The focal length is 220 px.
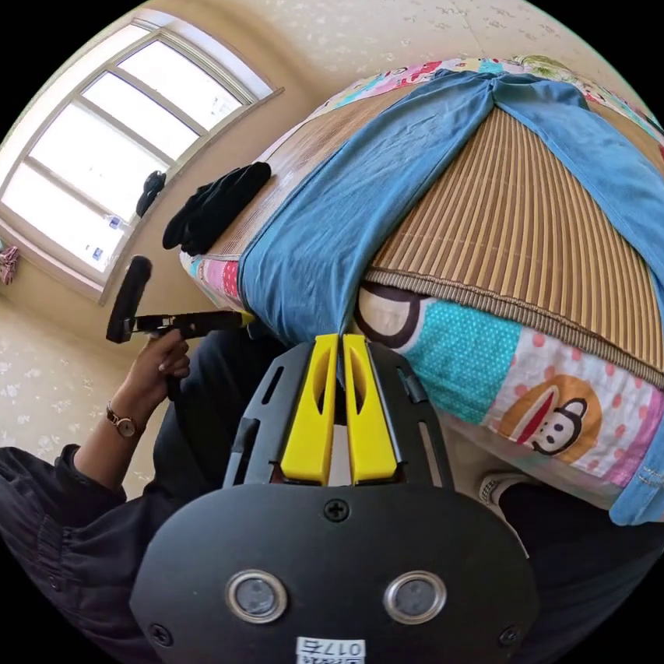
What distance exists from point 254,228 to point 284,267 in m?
0.203

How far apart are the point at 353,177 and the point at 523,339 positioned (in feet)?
0.902

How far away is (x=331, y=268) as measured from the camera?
19.6cm

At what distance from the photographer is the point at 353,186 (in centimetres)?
24.1

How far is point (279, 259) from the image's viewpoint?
10.11 inches

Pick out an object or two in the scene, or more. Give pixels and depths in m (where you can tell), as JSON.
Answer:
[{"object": "window", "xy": [94, 156]}, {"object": "patchwork sheet", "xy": [508, 381], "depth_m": 0.106}]

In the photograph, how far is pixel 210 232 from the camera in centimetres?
51.0

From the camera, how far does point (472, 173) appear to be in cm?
15.9

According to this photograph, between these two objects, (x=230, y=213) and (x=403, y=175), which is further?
(x=230, y=213)

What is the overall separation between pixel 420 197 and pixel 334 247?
0.325 ft

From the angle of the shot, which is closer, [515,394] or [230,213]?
[515,394]

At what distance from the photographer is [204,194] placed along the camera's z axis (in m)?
0.486

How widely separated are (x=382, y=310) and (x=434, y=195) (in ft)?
0.421

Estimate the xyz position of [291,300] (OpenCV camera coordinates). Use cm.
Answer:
(-4.4, -3.3, 23.1)

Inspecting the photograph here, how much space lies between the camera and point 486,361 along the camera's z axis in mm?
116

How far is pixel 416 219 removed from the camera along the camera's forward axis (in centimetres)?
17.2

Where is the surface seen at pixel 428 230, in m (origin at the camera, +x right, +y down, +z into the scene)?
(0.079, -0.085, 0.161)

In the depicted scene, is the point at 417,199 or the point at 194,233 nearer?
the point at 417,199
